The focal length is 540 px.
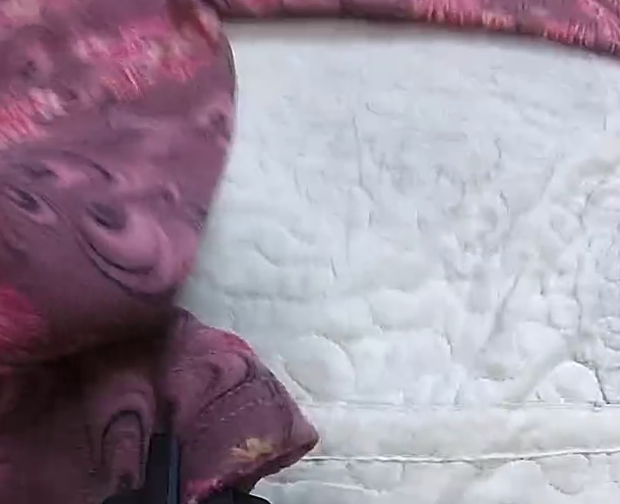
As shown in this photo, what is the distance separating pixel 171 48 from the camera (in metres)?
0.214

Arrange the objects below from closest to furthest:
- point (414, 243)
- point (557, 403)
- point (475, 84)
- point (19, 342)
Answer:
point (19, 342), point (557, 403), point (414, 243), point (475, 84)

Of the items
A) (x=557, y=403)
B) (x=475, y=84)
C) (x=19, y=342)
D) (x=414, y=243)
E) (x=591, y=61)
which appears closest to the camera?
(x=19, y=342)

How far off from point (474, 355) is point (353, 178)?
0.073 meters

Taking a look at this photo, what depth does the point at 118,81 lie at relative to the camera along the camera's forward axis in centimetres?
19.8

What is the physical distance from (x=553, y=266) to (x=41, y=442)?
17.5 cm

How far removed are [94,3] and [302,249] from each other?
0.168 metres

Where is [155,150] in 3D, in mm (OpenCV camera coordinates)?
(-49, -33, 167)

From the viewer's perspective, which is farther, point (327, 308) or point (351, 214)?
point (351, 214)

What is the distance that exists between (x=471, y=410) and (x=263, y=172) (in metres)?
0.104

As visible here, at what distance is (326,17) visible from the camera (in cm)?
25.1

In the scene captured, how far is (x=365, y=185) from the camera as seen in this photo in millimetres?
188

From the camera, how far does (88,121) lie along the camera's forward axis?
0.180 metres

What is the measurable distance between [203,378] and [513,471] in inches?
3.78

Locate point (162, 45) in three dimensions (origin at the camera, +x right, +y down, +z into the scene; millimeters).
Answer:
(-59, -90, 214)

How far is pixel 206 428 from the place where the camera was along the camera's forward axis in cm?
10.6

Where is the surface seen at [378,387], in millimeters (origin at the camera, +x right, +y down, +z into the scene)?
(20, 37, 148)

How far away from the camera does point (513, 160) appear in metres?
0.206

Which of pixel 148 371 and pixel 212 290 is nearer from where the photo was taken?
pixel 148 371

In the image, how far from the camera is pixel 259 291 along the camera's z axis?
0.160 m

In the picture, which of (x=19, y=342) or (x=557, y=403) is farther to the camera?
(x=557, y=403)

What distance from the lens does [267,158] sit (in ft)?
0.625

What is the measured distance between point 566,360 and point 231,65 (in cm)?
16.8
